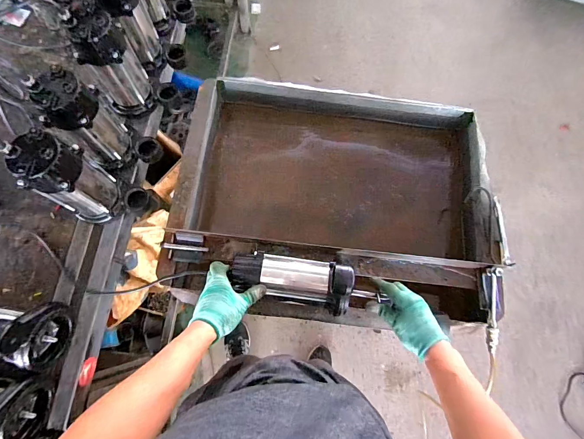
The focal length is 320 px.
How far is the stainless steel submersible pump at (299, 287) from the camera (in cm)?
60.3
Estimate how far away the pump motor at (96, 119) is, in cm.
67.3
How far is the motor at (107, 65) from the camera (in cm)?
72.5
